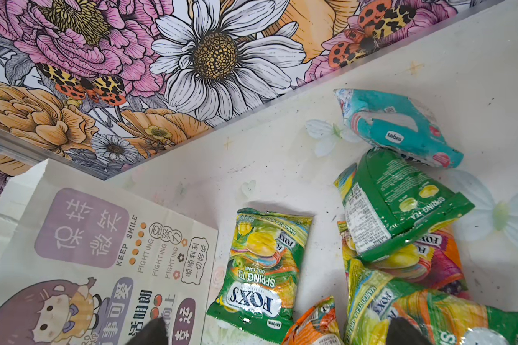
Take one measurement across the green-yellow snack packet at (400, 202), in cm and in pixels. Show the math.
Physical span ≈ 10.4 cm
Edges: (373, 149), (419, 238)
Apparent span = √((419 - 373)² + (238 - 149)²) = 100 px
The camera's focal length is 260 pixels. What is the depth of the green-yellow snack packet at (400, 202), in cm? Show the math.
Distance from the camera = focal length · physical span / apparent span = 260 · 10.4 / 100 = 27.0 cm
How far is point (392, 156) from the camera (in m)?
0.279
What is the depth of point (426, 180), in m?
0.261
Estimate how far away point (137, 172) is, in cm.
74.2
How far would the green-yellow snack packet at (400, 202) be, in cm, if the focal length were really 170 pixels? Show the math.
Distance from the camera = focal length · physical span / apparent span = 170 · 10.4 / 100 = 17.7 cm
